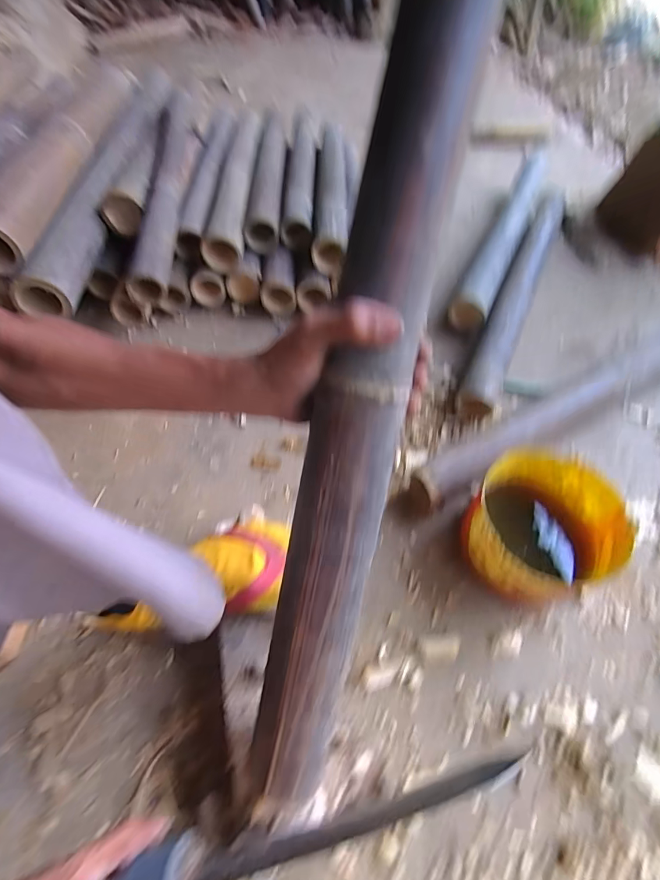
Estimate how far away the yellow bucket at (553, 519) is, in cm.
47.4
